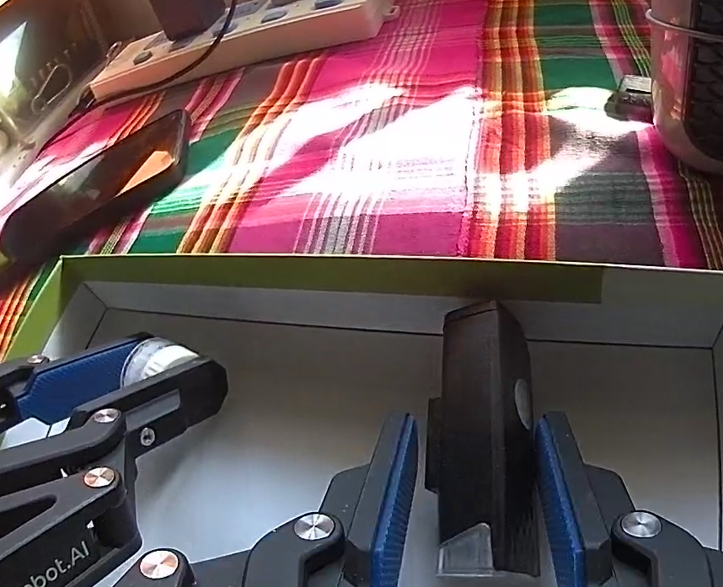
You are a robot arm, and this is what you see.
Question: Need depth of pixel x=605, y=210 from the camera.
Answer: 169 mm

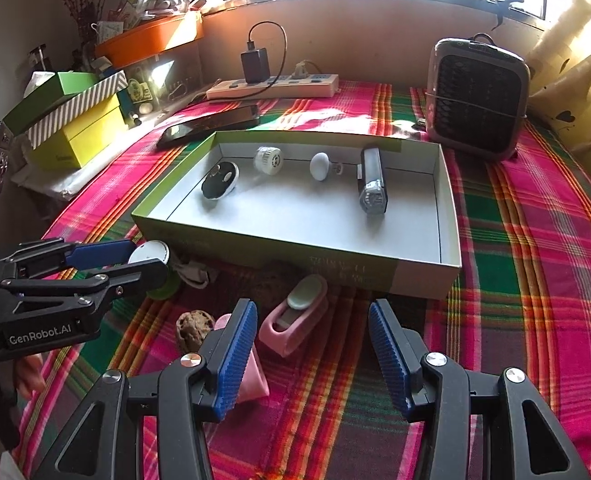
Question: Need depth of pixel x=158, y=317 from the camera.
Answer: 180 mm

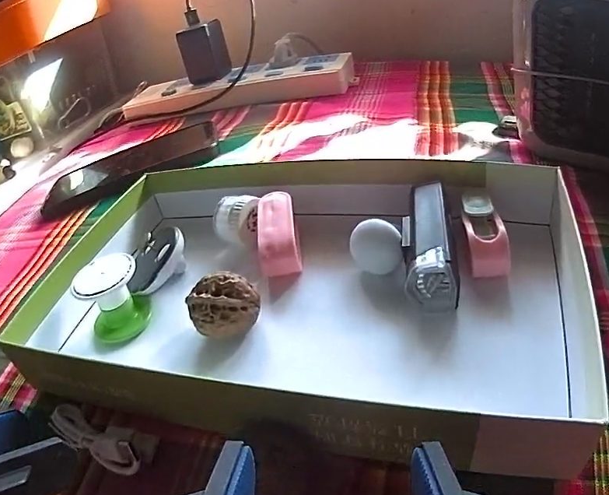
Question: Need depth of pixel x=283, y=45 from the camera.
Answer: 486 mm

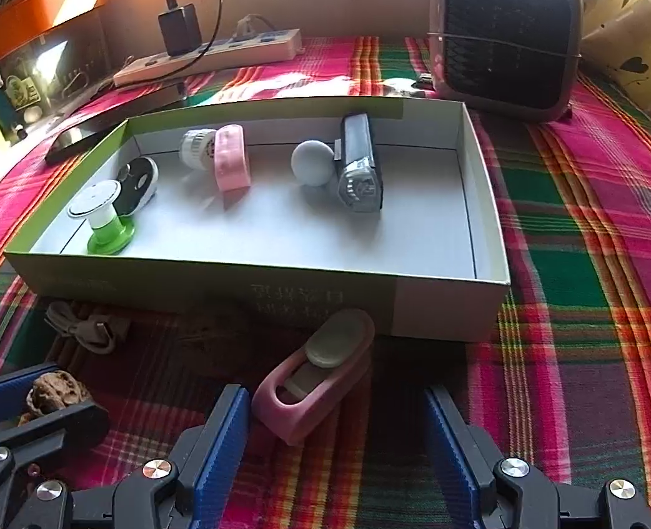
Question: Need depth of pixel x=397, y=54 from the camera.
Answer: 410 mm

